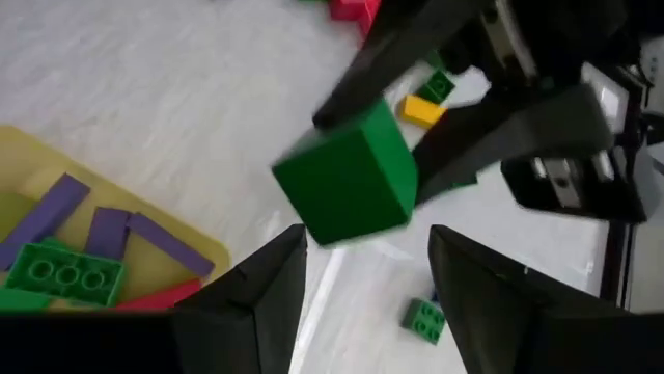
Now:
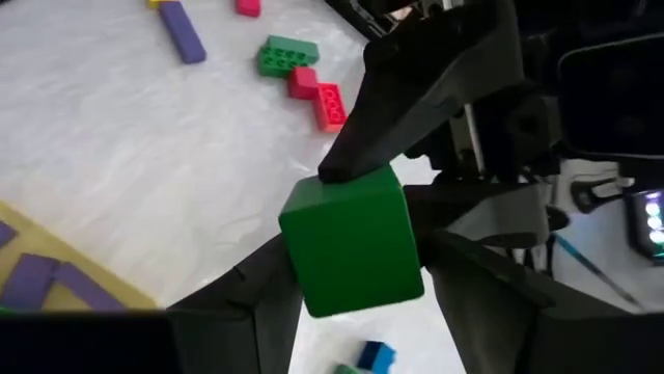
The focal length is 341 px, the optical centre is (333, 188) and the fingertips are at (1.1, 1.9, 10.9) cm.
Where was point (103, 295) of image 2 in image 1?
[174, 242]
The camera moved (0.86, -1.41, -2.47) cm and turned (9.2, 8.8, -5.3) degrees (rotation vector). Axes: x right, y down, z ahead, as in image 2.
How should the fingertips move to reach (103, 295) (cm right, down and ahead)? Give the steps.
Same point in image 1: (174, 242)
Lens distortion: small, but the parallax is too slight for a reliable depth
Depth by eye ~ 27.1 cm
Right of the camera ~ -18.6 cm
Down from the camera ~ 8.6 cm
Offset = (right, down, depth) - fingertips = (-18.6, 8.6, 27.1) - (1.1, 1.9, 10.9) = (-19.7, 6.7, 16.2) cm
Between the fingers? no
